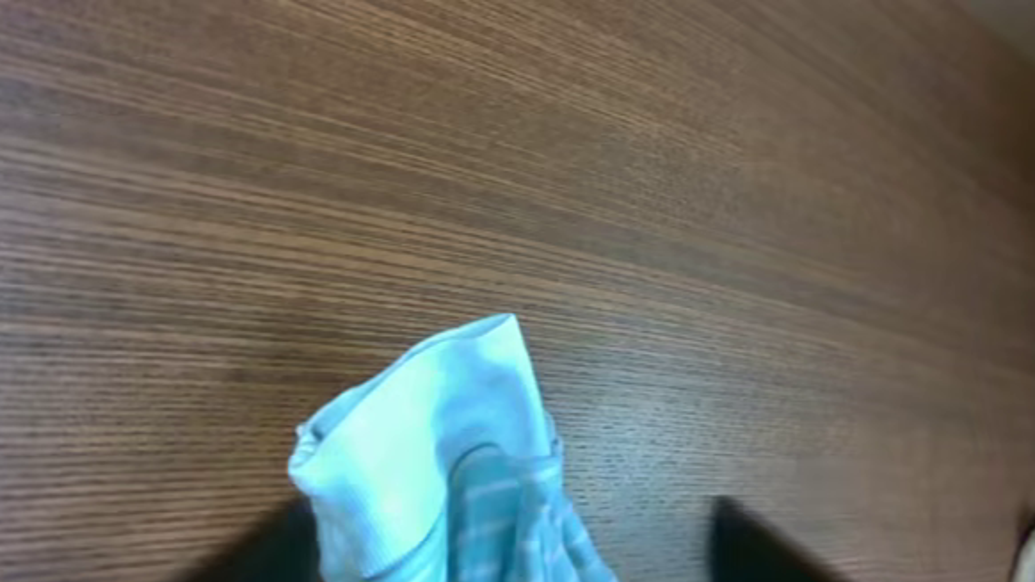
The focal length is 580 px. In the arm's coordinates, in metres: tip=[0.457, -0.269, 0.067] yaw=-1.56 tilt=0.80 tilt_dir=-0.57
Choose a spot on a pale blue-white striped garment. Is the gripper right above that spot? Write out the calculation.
Pale blue-white striped garment: pixel (463, 559)
Where the gripper would land: (423, 500)
Offset right in the picture ≈ 0.014 m
Offset up in the picture ≈ -0.015 m
Picture right, in the arm's axes = (cos(yaw), sin(yaw)) = (cos(-1.56), sin(-1.56)) = (0.011, -1.000)
Picture up, in the arm's axes = (-sin(yaw), cos(yaw)) = (1.000, 0.011)
Move = offset right · picture right + offset up · picture up = 0.014 · (0.011, -1.000) + (-0.015) · (1.000, 0.011) = (-0.015, -0.014) m
Goal = tip + move = (0.457, -0.269) + (-0.015, -0.014) = (0.442, -0.283) m
Length of the move = √((-0.015)² + (-0.014)²) = 0.021 m
Lined up (within 0.02 m)? 0.021 ≥ 0.02, so no
